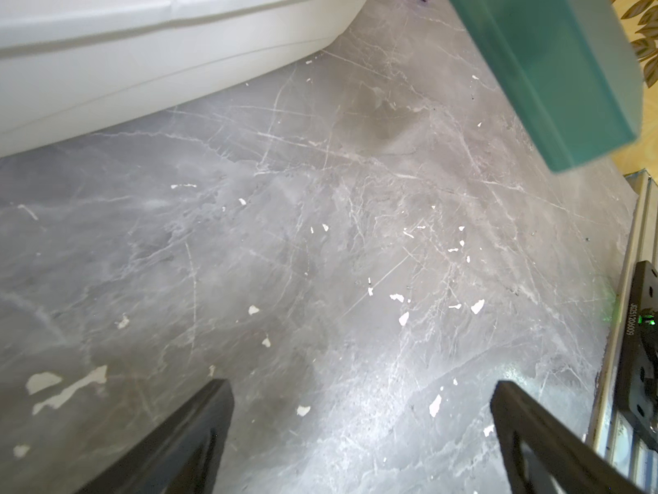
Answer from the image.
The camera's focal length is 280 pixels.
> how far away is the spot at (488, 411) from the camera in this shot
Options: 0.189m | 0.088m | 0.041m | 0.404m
0.189m
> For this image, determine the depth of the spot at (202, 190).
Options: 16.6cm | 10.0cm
16.6cm
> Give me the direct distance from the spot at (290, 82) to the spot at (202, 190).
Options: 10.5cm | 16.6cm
10.5cm
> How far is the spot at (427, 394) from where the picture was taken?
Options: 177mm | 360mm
177mm
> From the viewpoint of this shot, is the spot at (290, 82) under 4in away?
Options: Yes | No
No
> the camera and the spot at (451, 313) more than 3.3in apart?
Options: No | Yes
Yes
